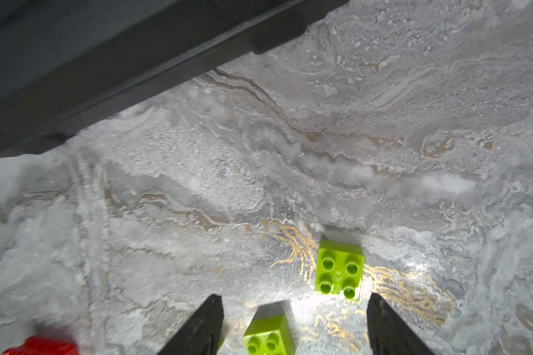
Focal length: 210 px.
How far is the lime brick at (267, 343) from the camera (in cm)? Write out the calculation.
True size ~ 3.7 cm
Endpoints: (245, 347), (292, 339)
Apparent size = sqrt((292 - 245)**2 + (347 - 339)**2) = 48 px
Depth = focal length * true size / apparent size = 210 * 3.7 / 48 = 16.2 cm
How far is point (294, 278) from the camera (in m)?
0.18
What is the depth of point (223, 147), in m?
0.18
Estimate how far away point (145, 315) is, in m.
0.21
